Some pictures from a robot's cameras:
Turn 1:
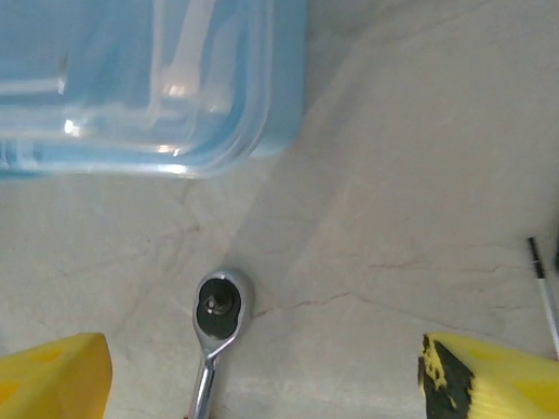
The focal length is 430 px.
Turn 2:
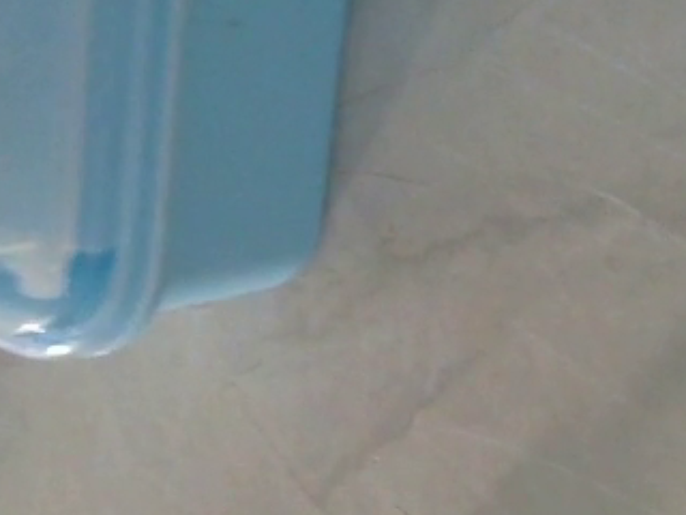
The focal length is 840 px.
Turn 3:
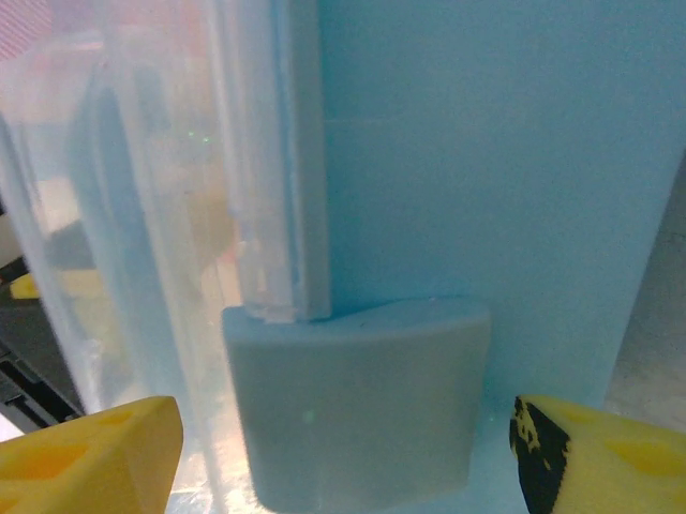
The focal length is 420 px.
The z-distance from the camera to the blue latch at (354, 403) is 8.9 centimetres.
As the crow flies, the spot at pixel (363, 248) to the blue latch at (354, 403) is 3.3 centimetres.
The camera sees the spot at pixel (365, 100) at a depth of 7.4 centimetres.
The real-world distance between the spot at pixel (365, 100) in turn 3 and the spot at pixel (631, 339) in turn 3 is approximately 11.0 centimetres.
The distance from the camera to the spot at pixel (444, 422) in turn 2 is 20.1 centimetres.
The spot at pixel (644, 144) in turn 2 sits 17.5 centimetres from the camera.
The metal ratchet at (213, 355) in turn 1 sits 21.1 centimetres from the camera.
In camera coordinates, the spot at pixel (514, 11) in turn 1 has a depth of 16.6 centimetres.
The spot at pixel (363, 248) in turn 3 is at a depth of 8.5 centimetres.
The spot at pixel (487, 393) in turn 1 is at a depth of 6.9 centimetres.
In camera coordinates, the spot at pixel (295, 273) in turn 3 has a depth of 8.7 centimetres.
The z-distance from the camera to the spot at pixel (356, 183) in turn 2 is 20.9 centimetres.
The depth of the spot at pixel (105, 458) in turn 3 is 6.6 centimetres.
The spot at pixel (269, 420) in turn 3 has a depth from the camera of 9.1 centimetres.
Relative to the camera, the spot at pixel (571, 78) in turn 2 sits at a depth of 18.2 centimetres.
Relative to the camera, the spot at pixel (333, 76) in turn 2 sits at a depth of 20.8 centimetres.
